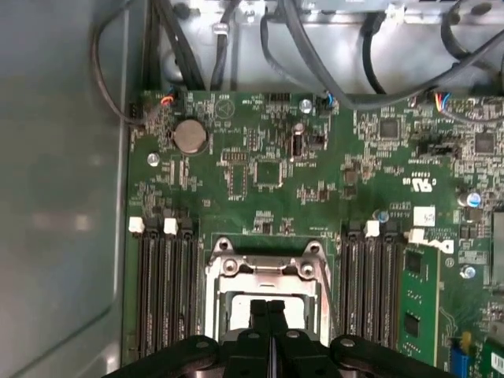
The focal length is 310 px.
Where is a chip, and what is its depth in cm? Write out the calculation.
Pixel: (483, 139)
Endpoints: (484, 132), (484, 153)
Apparent span = 153 - 132 = 21 px
Real span ≈ 1.3 cm
Depth = focal length · real span / apparent span = 310 · 1.3 / 21 = 19.2 cm
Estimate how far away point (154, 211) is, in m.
0.196
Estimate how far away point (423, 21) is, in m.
0.207
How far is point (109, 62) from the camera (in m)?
0.175
